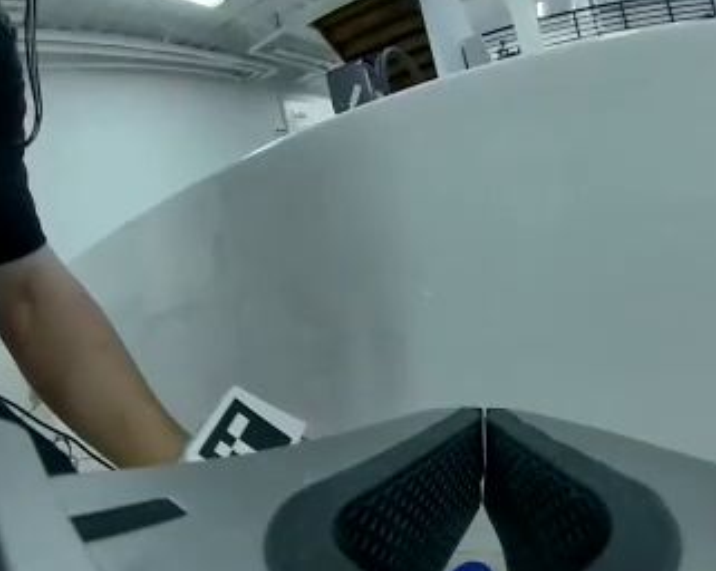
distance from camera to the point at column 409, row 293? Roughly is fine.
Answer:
Around 32 centimetres
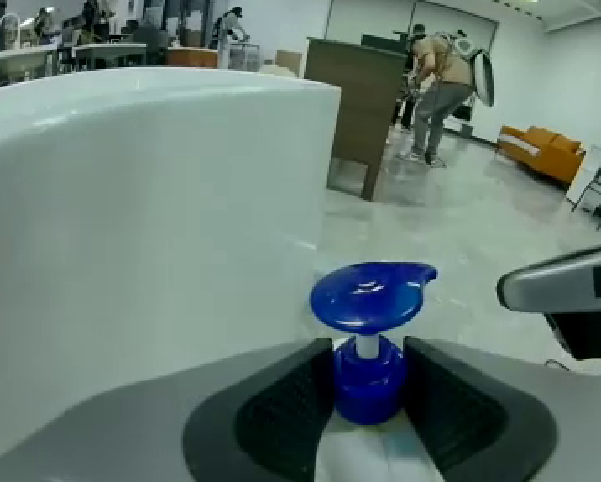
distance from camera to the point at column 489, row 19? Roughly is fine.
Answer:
Around 293 centimetres
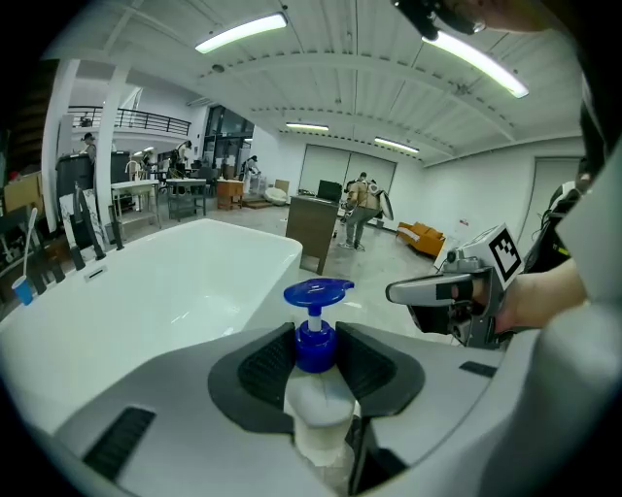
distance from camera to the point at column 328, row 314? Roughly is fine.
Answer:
Around 111 centimetres
